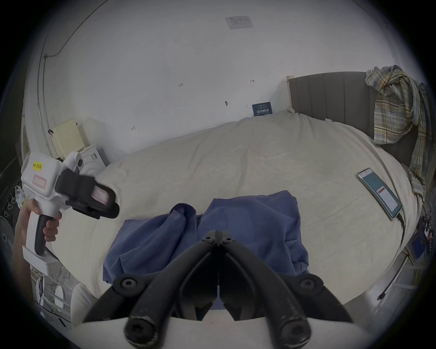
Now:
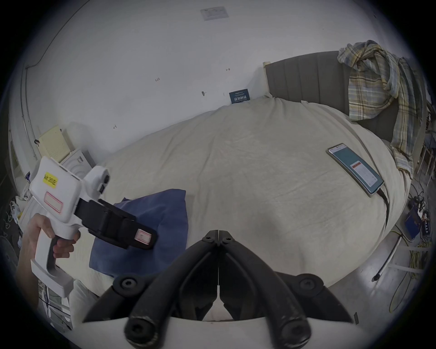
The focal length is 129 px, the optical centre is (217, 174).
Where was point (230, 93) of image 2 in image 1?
[253, 105]
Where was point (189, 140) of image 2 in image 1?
[217, 151]
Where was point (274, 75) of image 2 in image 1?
[298, 90]
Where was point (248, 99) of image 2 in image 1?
[270, 112]
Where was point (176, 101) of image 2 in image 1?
[199, 109]
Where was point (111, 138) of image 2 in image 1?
[128, 139]
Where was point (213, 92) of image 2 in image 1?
[236, 103]
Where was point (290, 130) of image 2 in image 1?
[321, 151]
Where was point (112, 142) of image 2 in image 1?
[128, 143]
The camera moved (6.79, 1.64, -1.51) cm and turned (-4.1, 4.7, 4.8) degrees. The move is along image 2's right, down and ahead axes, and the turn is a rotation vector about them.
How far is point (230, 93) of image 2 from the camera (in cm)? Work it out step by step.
Match in image 1: (253, 105)
Lens distortion: too large to triangulate
Depth ≈ 100.5 cm
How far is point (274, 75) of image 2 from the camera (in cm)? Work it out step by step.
Match in image 1: (298, 90)
Lens distortion: too large to triangulate
Depth ≈ 71.9 cm
